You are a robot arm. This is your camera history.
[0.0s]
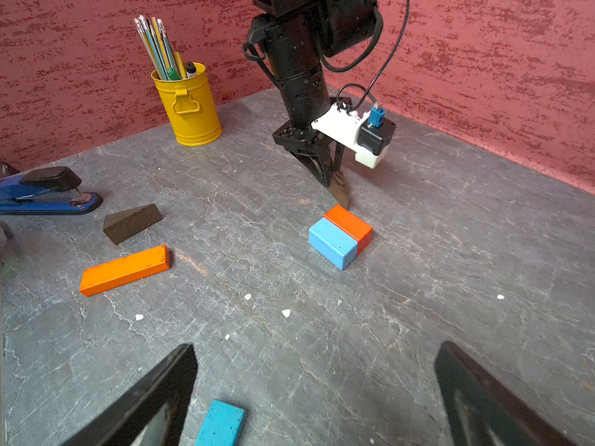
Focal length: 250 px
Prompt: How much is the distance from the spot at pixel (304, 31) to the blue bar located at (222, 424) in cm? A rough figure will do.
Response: about 35 cm

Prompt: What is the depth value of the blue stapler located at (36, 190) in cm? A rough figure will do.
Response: about 38 cm

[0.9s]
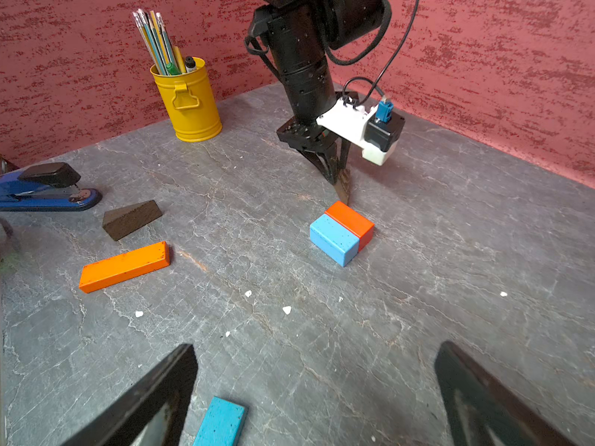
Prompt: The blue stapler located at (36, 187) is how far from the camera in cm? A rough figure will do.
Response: about 38 cm

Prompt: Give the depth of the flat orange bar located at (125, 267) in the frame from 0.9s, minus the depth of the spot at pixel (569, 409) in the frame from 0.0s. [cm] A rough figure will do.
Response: 10 cm

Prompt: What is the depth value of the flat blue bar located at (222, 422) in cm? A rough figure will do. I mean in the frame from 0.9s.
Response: about 20 cm

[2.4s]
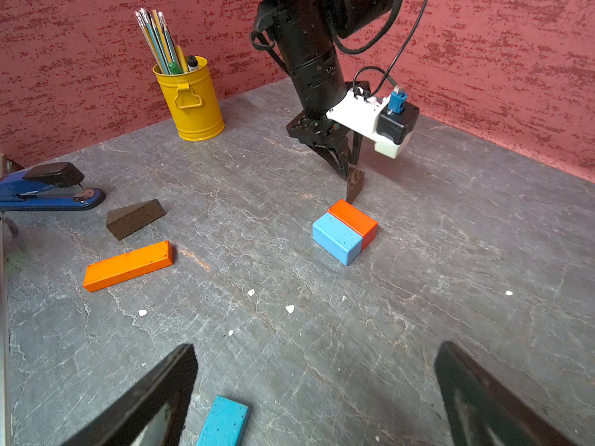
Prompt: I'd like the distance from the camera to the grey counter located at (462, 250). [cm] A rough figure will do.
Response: about 30 cm

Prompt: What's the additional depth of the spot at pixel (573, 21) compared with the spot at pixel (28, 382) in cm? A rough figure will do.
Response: about 7 cm

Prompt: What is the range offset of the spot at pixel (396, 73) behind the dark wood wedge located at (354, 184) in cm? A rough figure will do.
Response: about 21 cm

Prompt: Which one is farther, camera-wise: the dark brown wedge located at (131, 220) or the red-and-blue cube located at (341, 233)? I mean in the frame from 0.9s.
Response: the dark brown wedge

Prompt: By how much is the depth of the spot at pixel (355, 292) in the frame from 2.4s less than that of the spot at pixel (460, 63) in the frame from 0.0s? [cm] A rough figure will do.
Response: 17 cm

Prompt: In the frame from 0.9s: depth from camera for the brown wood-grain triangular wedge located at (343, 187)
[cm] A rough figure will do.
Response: about 37 cm

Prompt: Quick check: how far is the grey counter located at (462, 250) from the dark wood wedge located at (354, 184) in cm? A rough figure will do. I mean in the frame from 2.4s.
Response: about 16 cm

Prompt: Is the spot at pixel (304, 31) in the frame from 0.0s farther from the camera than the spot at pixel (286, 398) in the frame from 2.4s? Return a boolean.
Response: true

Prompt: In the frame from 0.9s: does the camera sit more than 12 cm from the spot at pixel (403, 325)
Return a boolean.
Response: true

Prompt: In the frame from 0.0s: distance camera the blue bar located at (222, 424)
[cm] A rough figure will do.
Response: about 21 cm

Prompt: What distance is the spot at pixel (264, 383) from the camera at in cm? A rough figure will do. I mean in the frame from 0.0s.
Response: about 23 cm

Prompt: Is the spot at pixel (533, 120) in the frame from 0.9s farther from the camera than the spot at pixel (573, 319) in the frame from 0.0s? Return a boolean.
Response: true

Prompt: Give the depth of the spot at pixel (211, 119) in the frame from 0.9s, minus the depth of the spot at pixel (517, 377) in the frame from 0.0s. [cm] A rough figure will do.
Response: 27 cm

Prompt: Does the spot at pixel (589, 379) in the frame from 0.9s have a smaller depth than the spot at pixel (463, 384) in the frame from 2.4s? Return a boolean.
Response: false

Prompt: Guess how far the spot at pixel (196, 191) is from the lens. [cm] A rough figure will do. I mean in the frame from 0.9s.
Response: about 41 cm

